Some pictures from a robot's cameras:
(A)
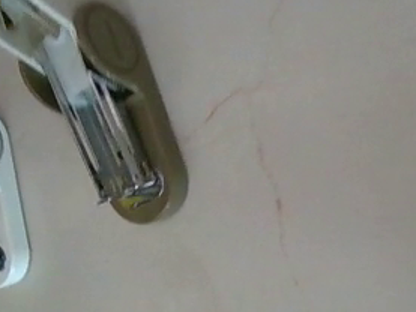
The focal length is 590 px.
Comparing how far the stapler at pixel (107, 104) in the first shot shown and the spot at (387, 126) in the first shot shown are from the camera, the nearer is the spot at (387, 126) in the first shot shown.
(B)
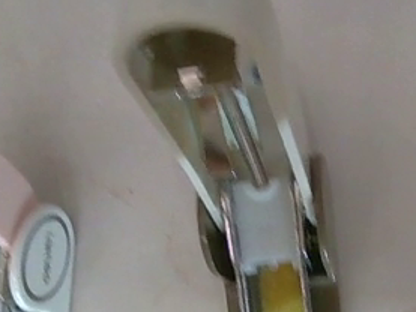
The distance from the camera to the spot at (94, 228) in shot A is 20.9cm.
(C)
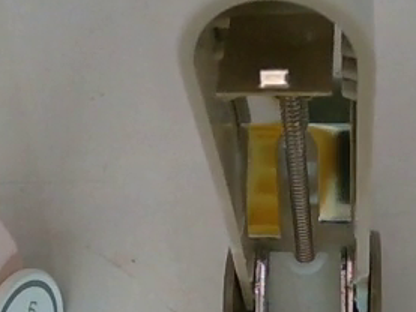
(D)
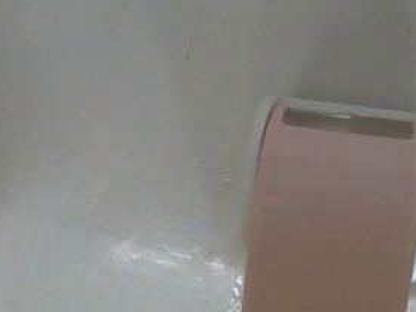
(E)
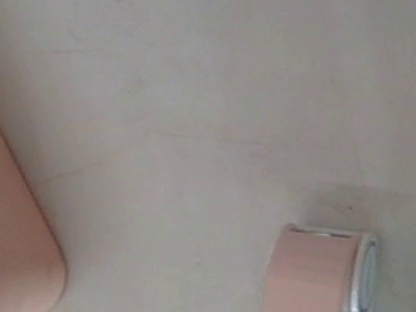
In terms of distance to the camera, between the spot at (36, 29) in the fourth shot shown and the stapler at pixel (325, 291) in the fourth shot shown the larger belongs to the spot at (36, 29) in the fourth shot shown.
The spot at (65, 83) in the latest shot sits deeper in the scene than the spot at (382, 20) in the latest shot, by 5.2cm.
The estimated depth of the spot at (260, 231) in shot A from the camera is 17.4cm.
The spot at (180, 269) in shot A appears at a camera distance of 19.1cm.
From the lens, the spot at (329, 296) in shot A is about 16.3cm away.
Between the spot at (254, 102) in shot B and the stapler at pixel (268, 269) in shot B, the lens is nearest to the spot at (254, 102) in shot B.
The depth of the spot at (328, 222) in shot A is 16.2cm.
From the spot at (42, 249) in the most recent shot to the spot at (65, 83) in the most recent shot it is 6.1cm.
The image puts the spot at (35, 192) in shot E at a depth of 23.1cm.
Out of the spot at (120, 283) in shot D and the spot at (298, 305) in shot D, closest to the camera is the spot at (298, 305) in shot D.
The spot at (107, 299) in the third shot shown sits 13.3cm from the camera.
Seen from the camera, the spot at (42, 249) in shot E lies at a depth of 21.3cm.
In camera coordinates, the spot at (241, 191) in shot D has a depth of 11.1cm.
